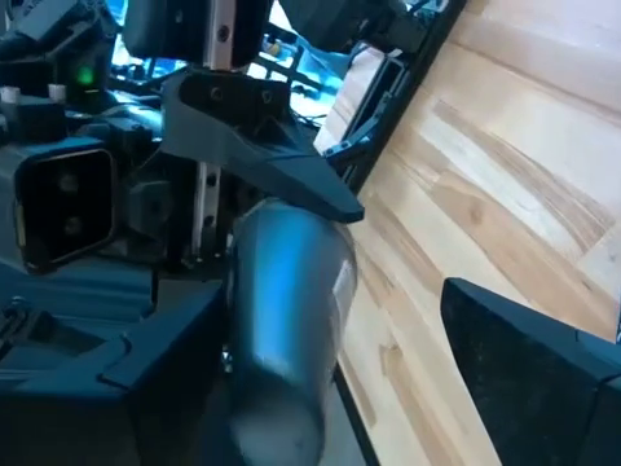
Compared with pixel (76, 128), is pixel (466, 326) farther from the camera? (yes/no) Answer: no
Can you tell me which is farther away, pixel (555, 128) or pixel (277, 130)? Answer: pixel (555, 128)
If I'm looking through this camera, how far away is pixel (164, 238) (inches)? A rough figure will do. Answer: 7
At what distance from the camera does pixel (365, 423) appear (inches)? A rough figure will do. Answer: 18
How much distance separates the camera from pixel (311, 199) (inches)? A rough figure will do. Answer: 5
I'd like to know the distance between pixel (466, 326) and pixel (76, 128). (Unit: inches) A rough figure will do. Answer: 6
